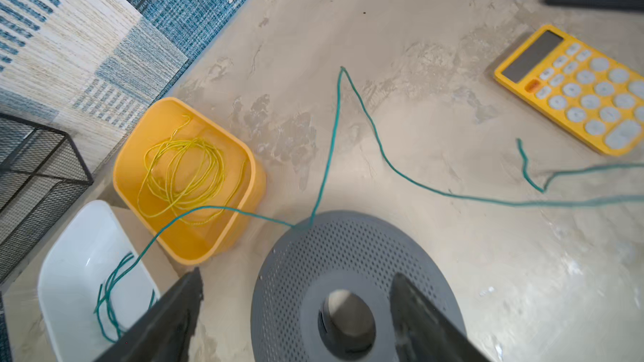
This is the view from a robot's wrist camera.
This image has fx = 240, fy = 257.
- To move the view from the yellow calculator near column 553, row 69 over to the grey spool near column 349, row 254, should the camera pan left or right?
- Left
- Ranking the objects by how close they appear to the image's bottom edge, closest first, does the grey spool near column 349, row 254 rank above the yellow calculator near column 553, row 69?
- Yes
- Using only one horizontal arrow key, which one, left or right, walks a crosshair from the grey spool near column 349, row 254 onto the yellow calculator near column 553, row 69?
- Right
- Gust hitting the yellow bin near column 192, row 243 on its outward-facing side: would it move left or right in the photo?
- Right
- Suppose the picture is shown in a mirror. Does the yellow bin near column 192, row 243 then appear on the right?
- Yes
